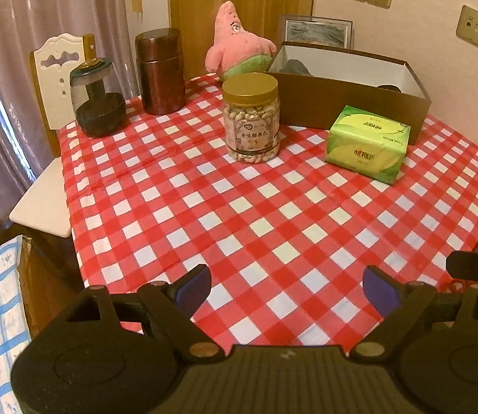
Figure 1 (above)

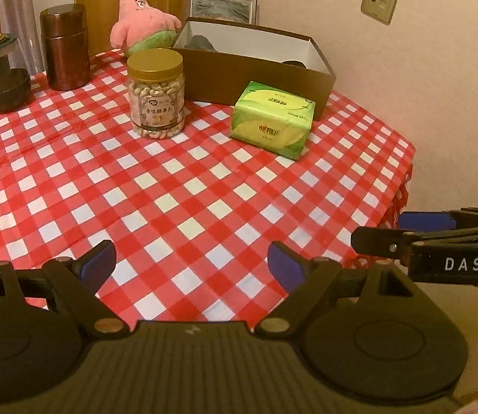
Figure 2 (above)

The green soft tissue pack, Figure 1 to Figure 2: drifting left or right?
left
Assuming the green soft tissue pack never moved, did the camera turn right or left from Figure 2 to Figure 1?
left
